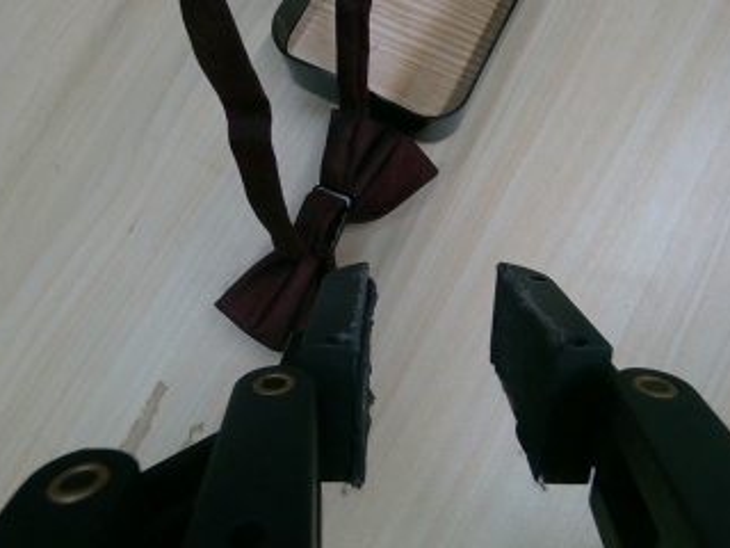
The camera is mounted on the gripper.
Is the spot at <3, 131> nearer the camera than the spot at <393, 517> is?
no
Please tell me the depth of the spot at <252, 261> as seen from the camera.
24.7 centimetres
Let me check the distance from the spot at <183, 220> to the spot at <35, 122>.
9.7 centimetres
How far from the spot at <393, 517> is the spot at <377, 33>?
23.4 centimetres
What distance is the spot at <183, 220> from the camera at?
25.2 centimetres
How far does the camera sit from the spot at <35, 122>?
26.4 centimetres
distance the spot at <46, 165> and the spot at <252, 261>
11.9 centimetres
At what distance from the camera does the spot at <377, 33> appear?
24.8 centimetres
